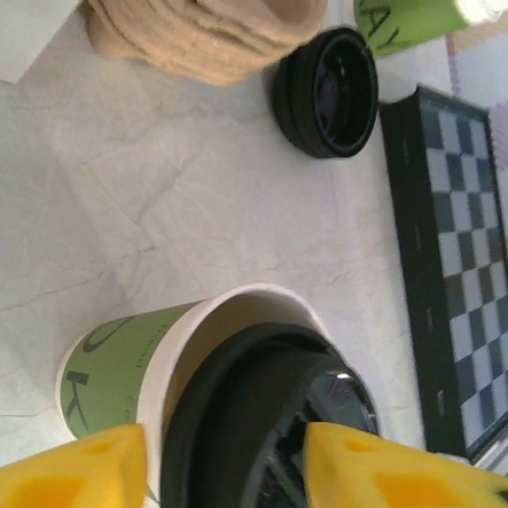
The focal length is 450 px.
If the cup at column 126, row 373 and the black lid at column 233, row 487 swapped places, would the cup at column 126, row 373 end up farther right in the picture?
yes
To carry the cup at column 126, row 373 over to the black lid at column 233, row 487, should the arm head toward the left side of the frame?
no
